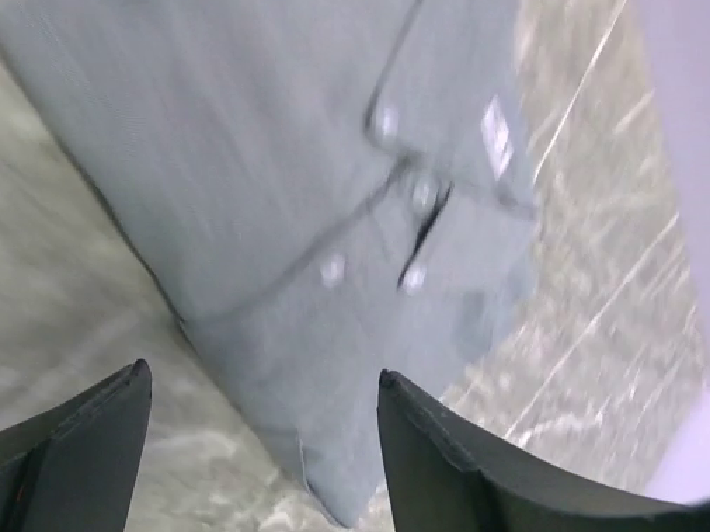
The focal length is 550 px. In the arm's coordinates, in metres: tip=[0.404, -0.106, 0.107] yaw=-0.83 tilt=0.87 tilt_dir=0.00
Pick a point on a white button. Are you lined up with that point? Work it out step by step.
White button: at (334, 267)
Going straight down, the gripper lands at: (128, 306)
Error right in the picture ≈ 0.077 m
Error up in the picture ≈ 0.013 m
Picture right, in the arm's axes = (cos(yaw), sin(yaw)) = (cos(-0.83), sin(-0.83)) = (0.675, -0.738)
Picture up, in the arm's axes = (-sin(yaw), cos(yaw)) = (0.738, 0.675)
Move = error right × picture right + error up × picture up = 0.077 × (0.675, -0.738) + 0.013 × (0.738, 0.675) = (0.062, -0.048) m
New position = tip + move = (0.404, -0.106) + (0.062, -0.048) = (0.466, -0.154) m
Length of the move = √(0.062² + (-0.048)²) = 0.078 m
Lined up (within 0.02 m)? 0.078 ≥ 0.02, so no
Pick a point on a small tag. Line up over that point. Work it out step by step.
Small tag: at (497, 135)
Going straight down, the gripper lands at: (128, 306)
Error right in the picture ≈ 0.180 m
Error up in the picture ≈ 0.070 m
Picture right, in the arm's axes = (cos(yaw), sin(yaw)) = (cos(-0.83), sin(-0.83)) = (0.675, -0.738)
Picture up, in the arm's axes = (-sin(yaw), cos(yaw)) = (0.738, 0.675)
Move = error right × picture right + error up × picture up = 0.180 × (0.675, -0.738) + 0.070 × (0.738, 0.675) = (0.173, -0.086) m
New position = tip + move = (0.404, -0.106) + (0.173, -0.086) = (0.577, -0.192) m
Length of the move = √(0.173² + (-0.086)²) = 0.193 m
Lined up to begin with (within 0.02 m)? 0.193 ≥ 0.02, so no
